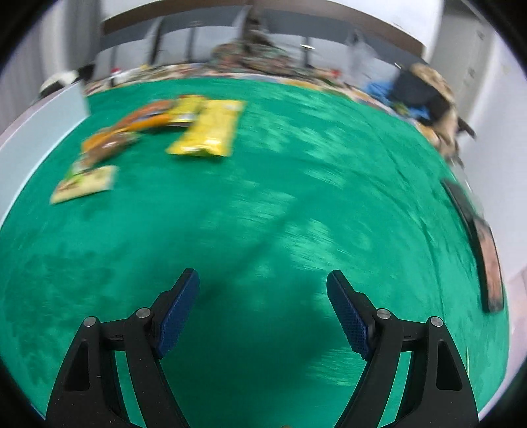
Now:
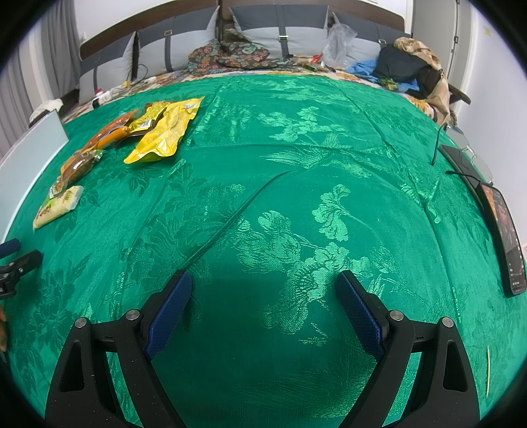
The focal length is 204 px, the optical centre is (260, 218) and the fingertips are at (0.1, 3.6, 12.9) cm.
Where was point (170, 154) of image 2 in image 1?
[222, 155]
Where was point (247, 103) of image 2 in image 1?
[283, 115]
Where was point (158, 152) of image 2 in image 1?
[210, 150]
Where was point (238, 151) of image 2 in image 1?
[281, 163]
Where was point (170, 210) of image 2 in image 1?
[211, 208]
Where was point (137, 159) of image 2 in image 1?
[184, 151]
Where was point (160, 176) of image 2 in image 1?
[207, 173]
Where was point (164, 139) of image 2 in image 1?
[213, 137]
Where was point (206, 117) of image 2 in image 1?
[247, 122]
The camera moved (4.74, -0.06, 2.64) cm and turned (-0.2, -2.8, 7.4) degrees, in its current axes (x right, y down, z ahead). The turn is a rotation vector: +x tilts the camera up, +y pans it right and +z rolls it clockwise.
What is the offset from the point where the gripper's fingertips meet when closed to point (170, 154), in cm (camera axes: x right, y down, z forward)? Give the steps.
Same point in image 1: (222, 155)
Lens distortion: too large to triangulate
Estimated depth: about 17.7 cm
Right of the camera: about -8.7 cm
Down from the camera: about -6.2 cm
Offset = (right, down, depth) - fingertips = (-8.7, -6.2, 17.7) - (0.1, 3.6, 12.9) = (-8.8, -9.8, 4.8) cm
Between the fingers? no
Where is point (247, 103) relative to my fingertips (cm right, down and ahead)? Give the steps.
Same point in image 1: (283, 115)
Lens distortion: large, but it has little effect on this depth
Corrected for the turn = (283, 115) rotated by (0.2, 2.8, -7.4) degrees = (280, 111)
Disparity in x = 280 - 247 = 33 px
Pixels from centre = 280 - 260 = 20 px
Depth = (focal length * move right - pixels from centre * move ahead) / disparity = (204 * 4.74 - 20 * 2.64) / 33 = (966.96 - 52.8) / 33 = 914.16 / 33 = 27.7 cm
Right of the camera: about -2.0 cm
Down from the camera: about -17.6 cm
Offset = (right, down, depth) - fingertips = (-2.0, -17.6, 27.7) - (0.1, 3.6, 12.9) = (-2.1, -21.2, 14.8) cm
Between the fingers? no
